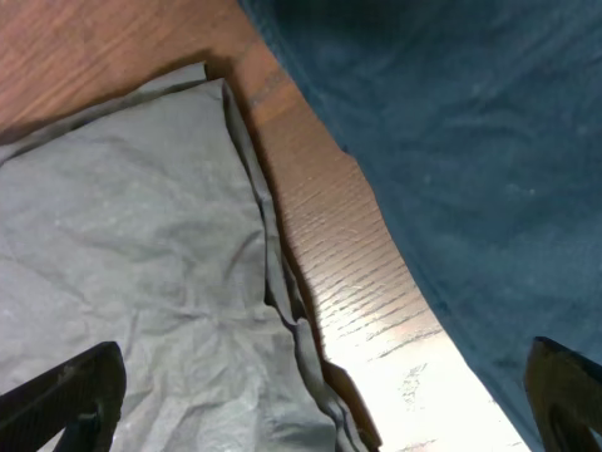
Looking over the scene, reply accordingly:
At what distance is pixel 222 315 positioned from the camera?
27.2 centimetres

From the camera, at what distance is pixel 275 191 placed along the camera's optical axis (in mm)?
249

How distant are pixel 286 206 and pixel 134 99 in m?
0.112

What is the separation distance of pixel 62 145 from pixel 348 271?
19.7cm

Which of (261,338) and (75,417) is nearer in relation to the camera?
(75,417)

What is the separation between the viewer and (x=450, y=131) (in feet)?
0.729

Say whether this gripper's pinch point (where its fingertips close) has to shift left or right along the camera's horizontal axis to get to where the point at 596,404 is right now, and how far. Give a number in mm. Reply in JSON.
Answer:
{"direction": "right", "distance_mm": 48}

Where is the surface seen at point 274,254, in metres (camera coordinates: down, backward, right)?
(0.017, -0.254, -0.016)

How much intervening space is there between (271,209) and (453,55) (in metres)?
0.133

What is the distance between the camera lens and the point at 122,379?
97 millimetres

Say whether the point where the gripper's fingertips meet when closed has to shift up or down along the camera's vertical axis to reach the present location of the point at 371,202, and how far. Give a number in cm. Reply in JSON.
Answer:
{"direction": "up", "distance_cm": 4.8}

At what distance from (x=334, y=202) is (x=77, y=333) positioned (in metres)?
0.204

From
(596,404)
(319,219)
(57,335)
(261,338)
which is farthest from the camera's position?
(57,335)

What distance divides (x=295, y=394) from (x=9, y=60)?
0.901ft

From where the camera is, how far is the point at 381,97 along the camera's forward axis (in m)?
0.225

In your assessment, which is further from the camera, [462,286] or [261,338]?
[261,338]

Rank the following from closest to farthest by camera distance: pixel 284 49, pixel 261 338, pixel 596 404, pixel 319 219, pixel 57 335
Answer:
pixel 596 404, pixel 284 49, pixel 319 219, pixel 261 338, pixel 57 335

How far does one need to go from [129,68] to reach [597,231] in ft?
0.943

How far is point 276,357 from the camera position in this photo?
10.57 inches

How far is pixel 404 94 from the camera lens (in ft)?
0.731

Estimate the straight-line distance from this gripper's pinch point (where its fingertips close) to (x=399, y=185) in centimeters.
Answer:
16.0

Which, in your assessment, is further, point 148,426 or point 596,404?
point 148,426

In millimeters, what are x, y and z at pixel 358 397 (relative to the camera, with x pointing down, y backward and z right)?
(114, -270, 38)

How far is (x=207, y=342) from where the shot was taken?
0.912ft

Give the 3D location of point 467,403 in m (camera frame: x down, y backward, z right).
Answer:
(0.115, -0.258, 0.108)

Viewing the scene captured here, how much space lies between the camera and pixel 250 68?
236 millimetres

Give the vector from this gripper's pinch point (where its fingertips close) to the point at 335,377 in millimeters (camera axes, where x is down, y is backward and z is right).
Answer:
(66, -174, 19)
